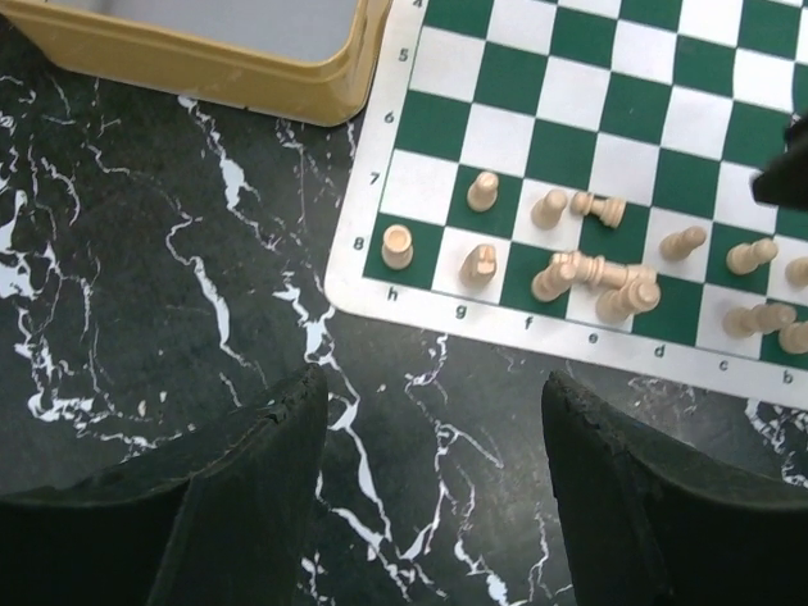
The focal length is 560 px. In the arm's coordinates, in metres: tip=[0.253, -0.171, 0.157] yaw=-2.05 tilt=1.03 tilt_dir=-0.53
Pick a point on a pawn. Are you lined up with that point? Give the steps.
Pawn: at (484, 188)
Spot straight below the gripper: (415, 388)
Gap right in the image ≈ 0.033 m
Gap up in the image ≈ 0.099 m
Image right, in the arm's axes = (cos(yaw), sin(yaw)) = (cos(-2.05), sin(-2.05)) = (-0.461, -0.887)
Image up, in the arm's axes = (-sin(yaw), cos(yaw)) = (0.887, -0.461)
Move = gap right × image right + gap up × image up = 0.033 × (-0.461, -0.887) + 0.099 × (0.887, -0.461) = (0.073, -0.075) m
Target = tip + move = (0.253, -0.171) + (0.073, -0.075) = (0.326, -0.246) m
Length of the move = √(0.073² + (-0.075)²) = 0.105 m
Lined up (within 0.02 m)? 0.105 ≥ 0.02, so no
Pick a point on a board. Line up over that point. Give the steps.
Board: at (626, 99)
Spot straight below the gripper: (415, 388)
Gap right in the image ≈ 0.120 m
Gap up in the image ≈ 0.165 m
Image right, in the arm's axes = (cos(yaw), sin(yaw)) = (cos(-2.05), sin(-2.05)) = (-0.461, -0.887)
Image up, in the arm's axes = (-sin(yaw), cos(yaw)) = (0.887, -0.461)
Move = gap right × image right + gap up × image up = 0.120 × (-0.461, -0.887) + 0.165 × (0.887, -0.461) = (0.091, -0.183) m
Target = tip + move = (0.253, -0.171) + (0.091, -0.183) = (0.344, -0.354) m
Length of the move = √(0.091² + (-0.183)²) = 0.204 m
Lined up to begin with (within 0.02 m)? 0.204 ≥ 0.02, so no
